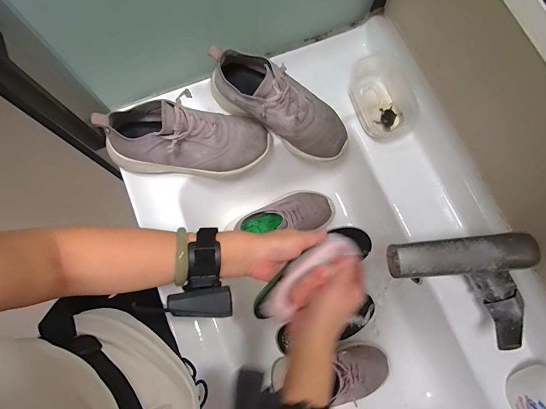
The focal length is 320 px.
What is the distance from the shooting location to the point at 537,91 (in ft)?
1.514

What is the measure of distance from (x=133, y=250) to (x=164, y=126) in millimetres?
160

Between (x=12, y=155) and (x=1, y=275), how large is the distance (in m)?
0.657

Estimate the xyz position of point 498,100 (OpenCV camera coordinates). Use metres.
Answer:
(0.349, -0.161, 0.490)

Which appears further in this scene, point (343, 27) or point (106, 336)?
point (343, 27)

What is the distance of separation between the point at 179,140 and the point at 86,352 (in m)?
0.264

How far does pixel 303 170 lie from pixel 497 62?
342 mm

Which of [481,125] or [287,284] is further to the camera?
[481,125]

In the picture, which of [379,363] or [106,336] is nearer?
[106,336]

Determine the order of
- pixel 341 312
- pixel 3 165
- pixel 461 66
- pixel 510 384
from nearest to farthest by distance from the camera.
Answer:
pixel 341 312, pixel 510 384, pixel 461 66, pixel 3 165

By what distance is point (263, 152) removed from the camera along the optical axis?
0.487 m

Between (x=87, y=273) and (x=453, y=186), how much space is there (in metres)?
0.514

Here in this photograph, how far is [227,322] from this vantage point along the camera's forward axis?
526 millimetres

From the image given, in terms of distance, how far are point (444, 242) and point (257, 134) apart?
0.289 m

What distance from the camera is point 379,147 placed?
0.542m

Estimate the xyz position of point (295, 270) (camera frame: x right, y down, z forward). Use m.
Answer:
(0.030, 0.084, 0.409)

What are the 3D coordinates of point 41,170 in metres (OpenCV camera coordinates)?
(-0.579, -0.085, 0.813)

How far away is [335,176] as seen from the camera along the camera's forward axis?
0.609 m

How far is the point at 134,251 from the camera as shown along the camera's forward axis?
33.7 cm

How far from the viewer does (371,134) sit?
21.08 inches

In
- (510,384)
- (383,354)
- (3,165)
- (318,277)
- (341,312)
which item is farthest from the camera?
(3,165)

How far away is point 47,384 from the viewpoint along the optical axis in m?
0.225

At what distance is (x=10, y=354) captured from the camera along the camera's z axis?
21.5 centimetres
